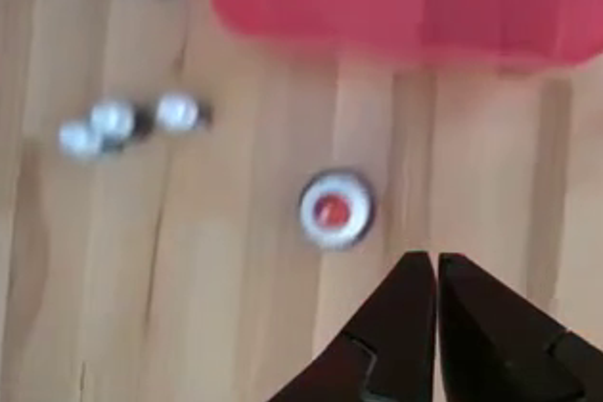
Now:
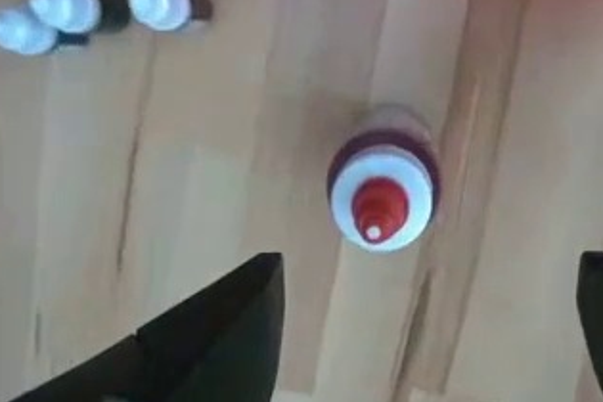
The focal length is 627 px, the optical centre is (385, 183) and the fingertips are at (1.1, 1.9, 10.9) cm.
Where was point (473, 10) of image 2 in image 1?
[397, 102]
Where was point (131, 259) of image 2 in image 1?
[157, 311]
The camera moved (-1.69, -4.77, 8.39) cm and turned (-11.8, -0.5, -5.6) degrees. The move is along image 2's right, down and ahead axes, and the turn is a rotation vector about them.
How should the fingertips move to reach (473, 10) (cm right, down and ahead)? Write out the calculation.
Same point in image 1: (397, 102)
Lens distortion: small
Corrected for the turn = (397, 102) rotated by (11.8, 0.5, 5.6) degrees = (418, -33)
Disparity in x = 418 − 473 = -55 px
Pixels from centre = 418 − 385 = 33 px
Depth = (focal length × move right − pixels from centre × move ahead) / disparity = (627 × (-1.69) − 33 × 8.39) / (-55) = (-1059.63 − 276.87) / (-55) = -1336.5 / (-55) = 24.3 cm
Right of the camera = (x − centre x) × depth / focal length = (473 − 385) × 24.3 / 627 = 3.4 cm
Down from the camera = (y − centre y) × depth / focal length = (10 − 183) × 24.3 / 627 = -6.7 cm
Offset = (right, down, depth) − fingertips = (3.4, -6.7, 24.3) − (1.1, 1.9, 10.9) = (2.3, -8.6, 13.4) cm
Between the fingers? no
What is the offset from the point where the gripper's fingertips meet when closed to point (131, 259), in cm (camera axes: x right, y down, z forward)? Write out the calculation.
Same point in image 1: (157, 311)
Lens distortion: small
Corrected for the turn = (157, 311) rotated by (11.8, 0.5, 5.6) degrees = (162, 158)
Disparity in y = 158 − 259 = -101 px
Pixels from centre = 158 − 183 = -25 px
Depth = (focal length × move down − pixels from centre × move ahead) / disparity = (627 × (-4.77) − (-25) × 8.39) / (-101) = (-2990.79 − (-209.75)) / (-101) = -2781.04 / (-101) = 27.5 cm
Right of the camera = (x − centre x) × depth / focal length = (131 − 385) × 27.5 / 627 = -11.1 cm
Down from the camera = (y − centre y) × depth / focal length = (259 − 183) × 27.5 / 627 = 3.3 cm
Offset = (right, down, depth) − fingertips = (-11.1, 3.3, 27.5) − (1.1, 1.9, 10.9) = (-12.2, 1.4, 16.6) cm
Between the fingers? no
